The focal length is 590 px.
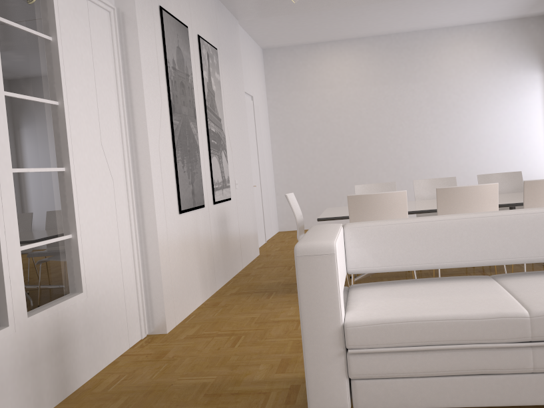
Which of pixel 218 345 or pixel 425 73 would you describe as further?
pixel 425 73

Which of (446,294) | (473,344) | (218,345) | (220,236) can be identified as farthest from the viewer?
(220,236)

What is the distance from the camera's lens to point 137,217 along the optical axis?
14.9 ft

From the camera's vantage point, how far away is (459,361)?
8.01 ft

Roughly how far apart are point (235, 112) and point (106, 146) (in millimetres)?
3618

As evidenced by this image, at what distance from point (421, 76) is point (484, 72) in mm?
1120

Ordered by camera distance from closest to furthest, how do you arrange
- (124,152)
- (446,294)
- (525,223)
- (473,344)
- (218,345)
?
(473,344) → (446,294) → (525,223) → (218,345) → (124,152)

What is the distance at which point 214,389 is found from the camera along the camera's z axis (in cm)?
330

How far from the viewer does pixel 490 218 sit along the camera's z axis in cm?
301

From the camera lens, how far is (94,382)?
3.61 m

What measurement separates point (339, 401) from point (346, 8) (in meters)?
7.31

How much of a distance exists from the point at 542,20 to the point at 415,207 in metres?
6.95

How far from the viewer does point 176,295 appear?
4862mm

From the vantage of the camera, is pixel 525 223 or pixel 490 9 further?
pixel 490 9

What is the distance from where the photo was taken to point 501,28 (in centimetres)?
1048

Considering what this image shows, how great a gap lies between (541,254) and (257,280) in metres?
3.87

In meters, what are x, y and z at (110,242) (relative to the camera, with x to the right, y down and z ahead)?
(-1.11, 0.27, 4.10)

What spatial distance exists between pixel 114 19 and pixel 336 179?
285 inches

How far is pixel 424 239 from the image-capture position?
3046mm

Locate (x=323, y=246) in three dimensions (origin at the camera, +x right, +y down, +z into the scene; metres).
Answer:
(0.22, 0.18, 2.51)

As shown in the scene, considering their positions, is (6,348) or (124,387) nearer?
(6,348)

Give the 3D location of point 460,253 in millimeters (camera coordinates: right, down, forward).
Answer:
(963, 255, 3009)

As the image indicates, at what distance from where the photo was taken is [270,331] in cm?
438
